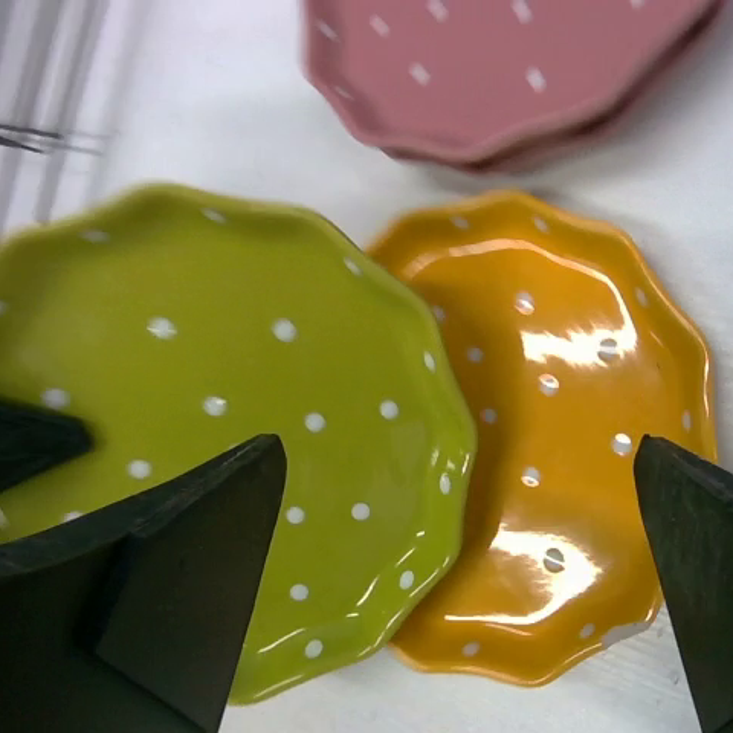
[request] To move the orange-yellow plate seen at 574,358 toward the frame edge it is already nearest, should the wrist yaw left or right?
[reply] left
[request] Which way should the camera pan to bring the orange-yellow plate seen at 574,358 to the centre of the view, left or right?
[reply] right
